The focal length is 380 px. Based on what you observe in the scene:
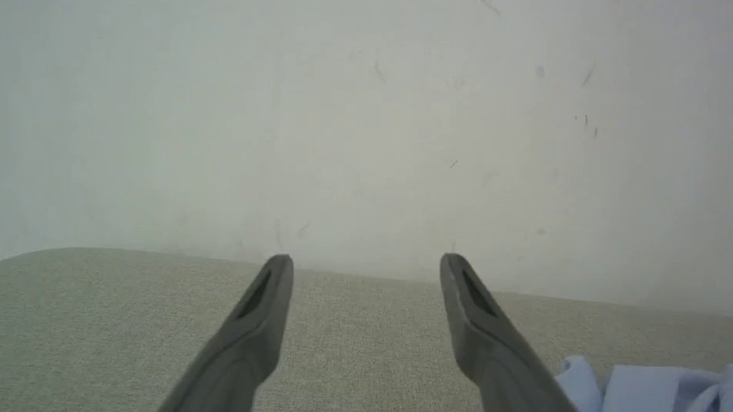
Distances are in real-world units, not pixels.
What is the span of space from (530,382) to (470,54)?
1.554 ft

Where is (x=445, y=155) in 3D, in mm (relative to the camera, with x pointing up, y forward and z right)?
(69, 520, 108)

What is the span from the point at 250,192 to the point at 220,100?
13.0 centimetres

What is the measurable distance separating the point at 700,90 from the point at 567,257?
11.26 inches

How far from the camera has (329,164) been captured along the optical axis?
1.741ft

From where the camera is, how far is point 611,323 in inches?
15.97

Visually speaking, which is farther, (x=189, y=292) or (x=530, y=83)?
(x=530, y=83)

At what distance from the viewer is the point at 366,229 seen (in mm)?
566

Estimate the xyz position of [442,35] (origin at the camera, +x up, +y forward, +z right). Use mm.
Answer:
(209, 466, 93)

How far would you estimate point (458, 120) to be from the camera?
50.2 cm

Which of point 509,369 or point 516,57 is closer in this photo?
point 509,369

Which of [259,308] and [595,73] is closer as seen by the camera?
[259,308]

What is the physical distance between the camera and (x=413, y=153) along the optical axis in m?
0.521

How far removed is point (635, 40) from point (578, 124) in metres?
0.119

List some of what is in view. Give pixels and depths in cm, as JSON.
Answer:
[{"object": "pale scuffed wall", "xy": [351, 97], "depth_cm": 49.6}]

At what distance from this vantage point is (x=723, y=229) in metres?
0.549

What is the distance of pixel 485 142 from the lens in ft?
1.678

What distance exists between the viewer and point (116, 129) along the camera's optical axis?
20.56 inches
